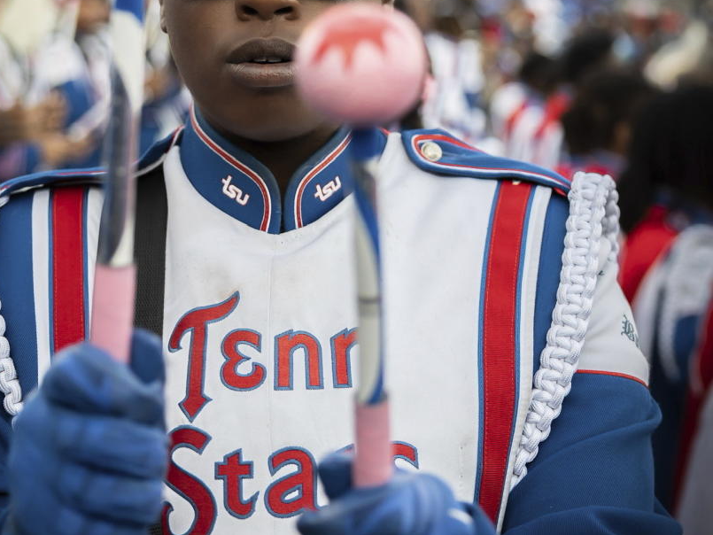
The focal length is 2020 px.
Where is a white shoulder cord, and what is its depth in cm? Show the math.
Location: (569, 306)
Edge pixels: (512, 486), (602, 176)
Size in the image = sqrt((602 - 512)^2 + (486 - 176)^2) = 323 px
True size ≈ 20.9 cm
Distance from the camera = focal length * true size / size in the image = 2020 * 20.9 / 323 = 130.7 cm
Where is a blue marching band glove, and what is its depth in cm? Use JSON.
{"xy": [85, 472], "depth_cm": 102.4}
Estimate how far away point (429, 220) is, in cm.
137.2
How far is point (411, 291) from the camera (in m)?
1.337
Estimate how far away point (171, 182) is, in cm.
141.7
